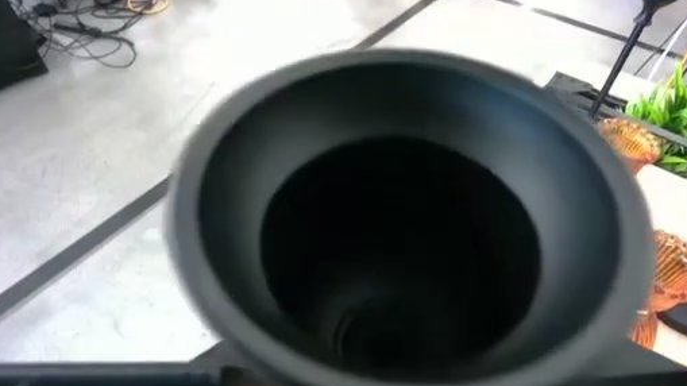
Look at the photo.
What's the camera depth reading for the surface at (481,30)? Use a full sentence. In this image, the depth of the surface at (481,30) is roughly 2.35 m.
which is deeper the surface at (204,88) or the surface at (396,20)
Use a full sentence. Checking the surface at (204,88) against the surface at (396,20), the farther from the camera turns out to be the surface at (396,20).
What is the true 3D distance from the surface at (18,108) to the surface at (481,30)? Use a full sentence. The 3D distance between the surface at (18,108) and the surface at (481,30) comes to 2.25 m.
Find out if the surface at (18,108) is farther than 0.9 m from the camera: yes
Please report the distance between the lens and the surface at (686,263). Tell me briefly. The surface at (686,263) sits 0.19 m from the camera.
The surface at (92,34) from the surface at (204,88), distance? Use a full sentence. The segment joining the surface at (92,34) and the surface at (204,88) has a length of 0.79 m.
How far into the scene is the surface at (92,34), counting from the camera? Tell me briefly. The camera depth at the surface at (92,34) is 2.31 m.
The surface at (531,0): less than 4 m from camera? yes
